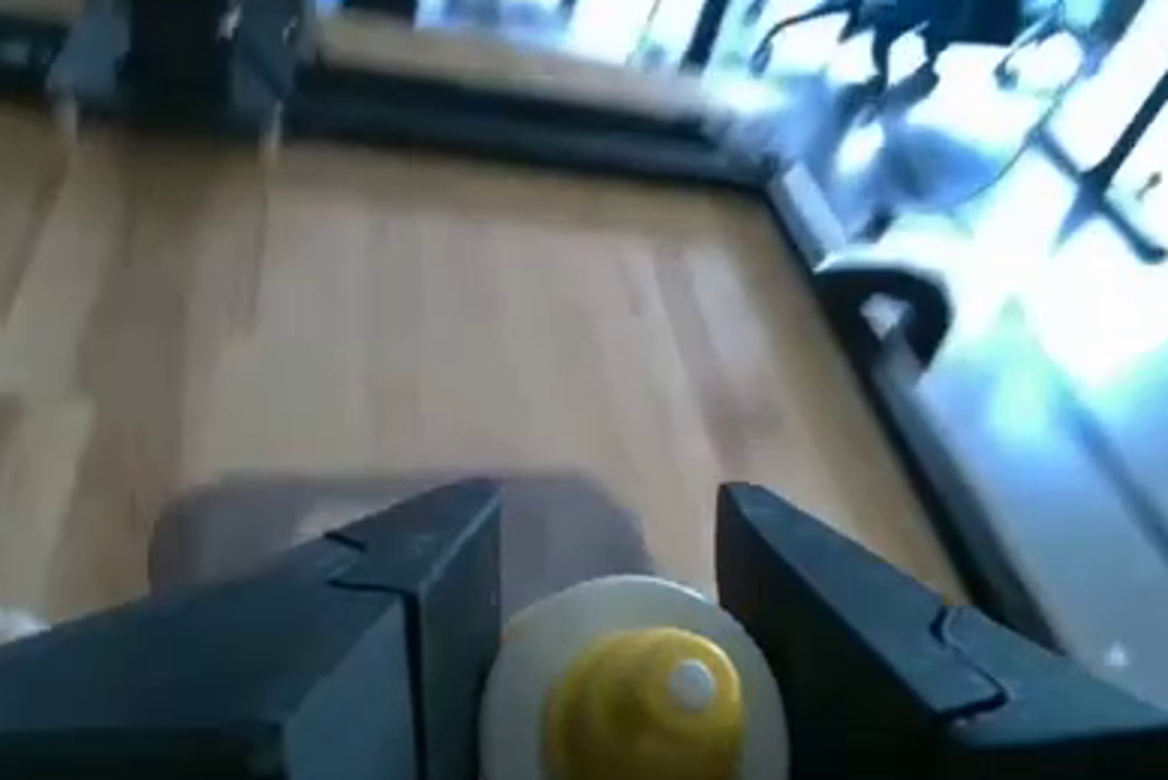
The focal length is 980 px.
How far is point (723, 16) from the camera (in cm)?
275.4
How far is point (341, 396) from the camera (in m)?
0.42
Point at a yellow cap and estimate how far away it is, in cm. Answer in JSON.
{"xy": [645, 697], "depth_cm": 7.3}
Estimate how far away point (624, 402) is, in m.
0.46
